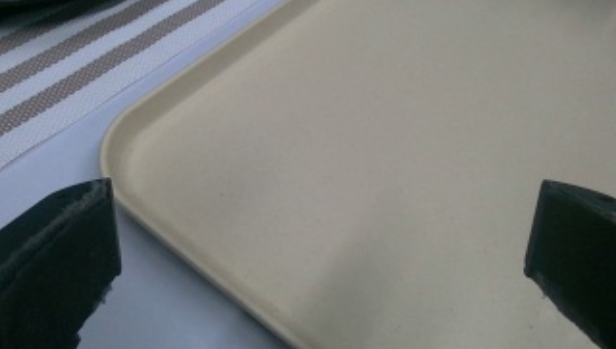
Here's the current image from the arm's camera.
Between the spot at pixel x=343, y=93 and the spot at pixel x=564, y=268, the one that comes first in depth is the spot at pixel x=564, y=268.
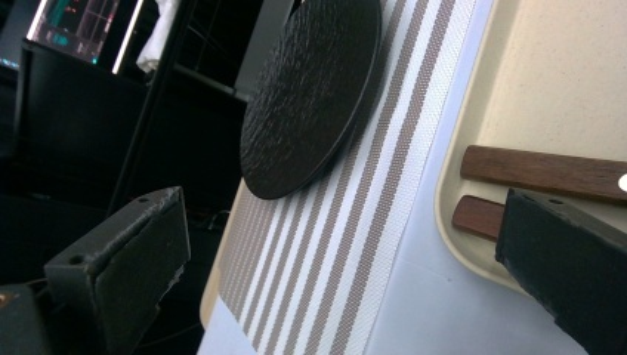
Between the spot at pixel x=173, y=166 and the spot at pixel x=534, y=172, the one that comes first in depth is the spot at pixel x=534, y=172.
